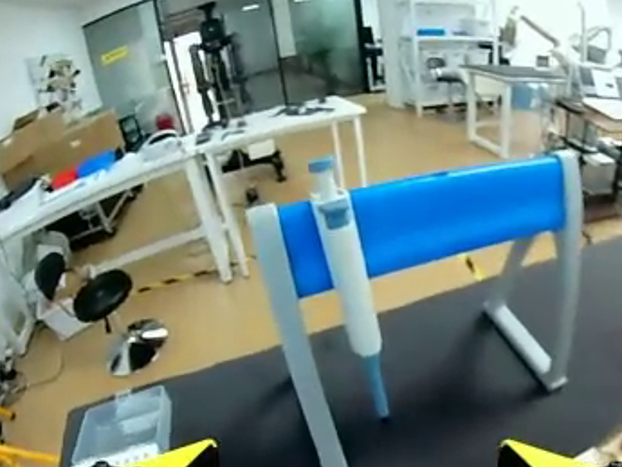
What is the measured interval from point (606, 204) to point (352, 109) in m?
1.81

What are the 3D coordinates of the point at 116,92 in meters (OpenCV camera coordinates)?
(-2.904, -2.206, 4.935)

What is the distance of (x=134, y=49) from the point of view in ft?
15.56

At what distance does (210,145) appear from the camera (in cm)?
165.7

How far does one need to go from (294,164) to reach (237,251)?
5.102ft

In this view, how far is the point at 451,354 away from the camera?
452 millimetres

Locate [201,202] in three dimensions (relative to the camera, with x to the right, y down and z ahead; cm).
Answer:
(-52.7, -16.0, 179.5)

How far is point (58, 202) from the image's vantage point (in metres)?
1.53

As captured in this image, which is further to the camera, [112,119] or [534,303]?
[112,119]

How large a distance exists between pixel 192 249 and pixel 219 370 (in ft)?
6.70

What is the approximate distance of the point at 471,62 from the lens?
4.21 meters

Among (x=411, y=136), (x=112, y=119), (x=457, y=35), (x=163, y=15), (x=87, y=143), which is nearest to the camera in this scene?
(x=87, y=143)

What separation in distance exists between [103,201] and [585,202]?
3594 mm

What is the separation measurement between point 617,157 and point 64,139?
4.00 m

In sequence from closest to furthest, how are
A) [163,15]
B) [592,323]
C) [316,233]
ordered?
[316,233]
[592,323]
[163,15]

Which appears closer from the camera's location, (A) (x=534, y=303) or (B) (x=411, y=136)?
(A) (x=534, y=303)

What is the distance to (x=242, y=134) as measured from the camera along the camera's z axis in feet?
5.62

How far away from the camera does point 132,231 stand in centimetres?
291.0

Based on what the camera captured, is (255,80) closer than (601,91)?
No

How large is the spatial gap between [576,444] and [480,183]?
310 mm

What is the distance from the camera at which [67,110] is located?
371.7cm

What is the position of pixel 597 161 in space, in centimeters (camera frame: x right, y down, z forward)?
(186.0, -58.7, 201.4)

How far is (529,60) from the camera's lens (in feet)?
13.49
